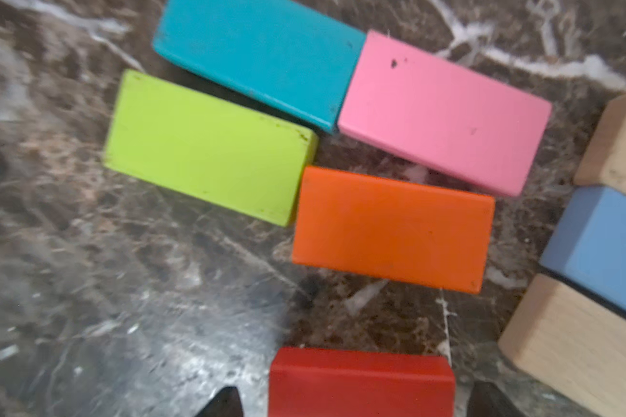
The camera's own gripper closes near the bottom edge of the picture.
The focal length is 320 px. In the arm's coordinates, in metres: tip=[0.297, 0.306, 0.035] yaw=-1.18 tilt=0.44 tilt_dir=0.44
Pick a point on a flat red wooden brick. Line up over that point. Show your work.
Flat red wooden brick: at (360, 410)
Going straight down, the gripper lands at: (360, 388)
Gap right in the image ≈ 0.000 m
Gap up in the image ≈ -0.008 m
Image right, in the arm's axes = (cos(yaw), sin(yaw)) = (cos(-1.18), sin(-1.18)) = (0.381, -0.925)
Image up, in the arm's axes = (-sin(yaw), cos(yaw)) = (0.925, 0.381)
Move = gap right × image right + gap up × image up = 0.000 × (0.381, -0.925) + (-0.008) × (0.925, 0.381) = (-0.007, -0.003) m
Target = tip + move = (0.297, 0.306) + (-0.007, -0.003) = (0.290, 0.303) m
Distance to move = √((-0.007)² + (-0.003)²) = 0.008 m
Lined up before moving (within 0.02 m)? 0.008 < 0.02, so yes
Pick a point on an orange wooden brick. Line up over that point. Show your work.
Orange wooden brick: at (391, 231)
Going straight down, the gripper lands at: (360, 388)
Gap right in the image ≈ 0.009 m
Gap up in the image ≈ 0.046 m
Image right, in the arm's axes = (cos(yaw), sin(yaw)) = (cos(-1.18), sin(-1.18)) = (0.381, -0.925)
Image up, in the arm's axes = (-sin(yaw), cos(yaw)) = (0.925, 0.381)
Move = gap right × image right + gap up × image up = 0.009 × (0.381, -0.925) + 0.046 × (0.925, 0.381) = (0.046, 0.009) m
Target = tip + move = (0.297, 0.306) + (0.046, 0.009) = (0.343, 0.315) m
Distance to move = √(0.046² + 0.009²) = 0.047 m
Lined up before moving (within 0.02 m)? 0.047 ≥ 0.02, so no
